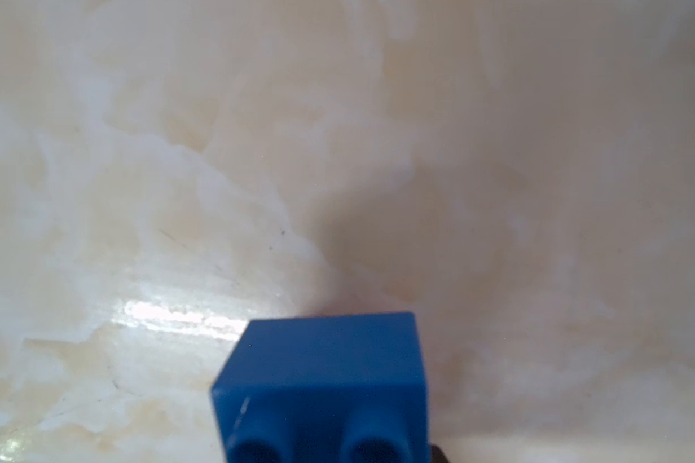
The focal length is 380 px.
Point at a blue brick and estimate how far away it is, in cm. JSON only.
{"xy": [319, 392], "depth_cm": 5.7}
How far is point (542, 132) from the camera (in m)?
0.078
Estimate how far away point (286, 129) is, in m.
0.082
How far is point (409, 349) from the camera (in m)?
0.063
